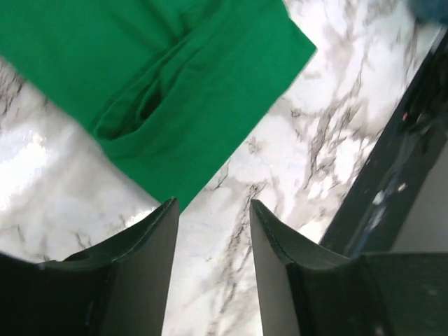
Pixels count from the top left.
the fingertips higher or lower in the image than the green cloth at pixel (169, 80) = lower
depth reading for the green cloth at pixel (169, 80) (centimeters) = 21
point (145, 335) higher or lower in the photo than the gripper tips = lower
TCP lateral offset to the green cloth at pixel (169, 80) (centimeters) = 4 to the left
